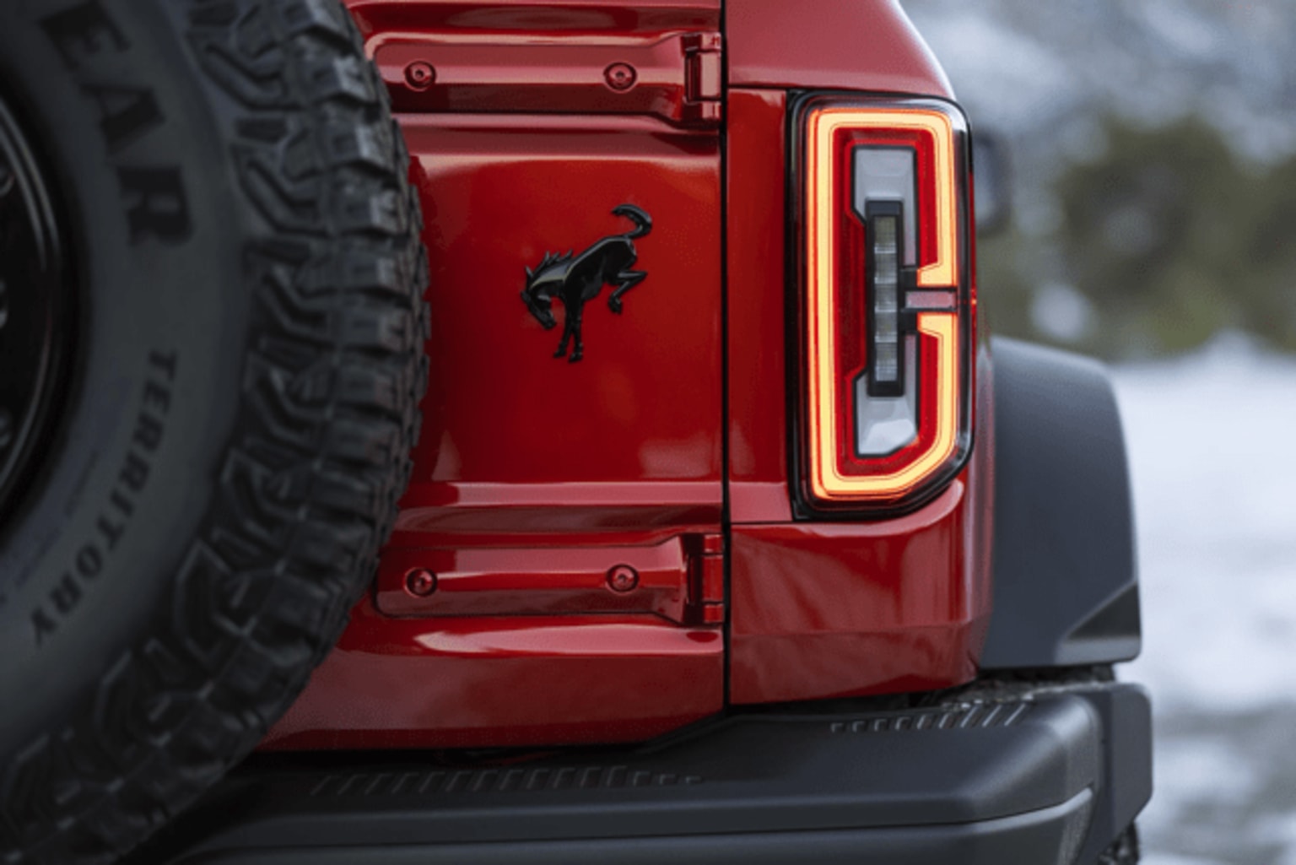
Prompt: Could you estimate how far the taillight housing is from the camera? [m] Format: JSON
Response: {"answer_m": 1.91}

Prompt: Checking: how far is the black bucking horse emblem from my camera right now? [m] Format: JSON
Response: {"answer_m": 1.90}

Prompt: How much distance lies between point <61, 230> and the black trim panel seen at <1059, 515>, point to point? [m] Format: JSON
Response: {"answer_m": 1.03}

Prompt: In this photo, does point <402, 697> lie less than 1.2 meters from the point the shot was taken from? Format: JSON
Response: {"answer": false}

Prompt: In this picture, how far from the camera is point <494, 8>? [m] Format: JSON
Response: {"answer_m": 1.89}

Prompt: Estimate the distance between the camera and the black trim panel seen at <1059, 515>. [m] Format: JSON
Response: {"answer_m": 2.20}

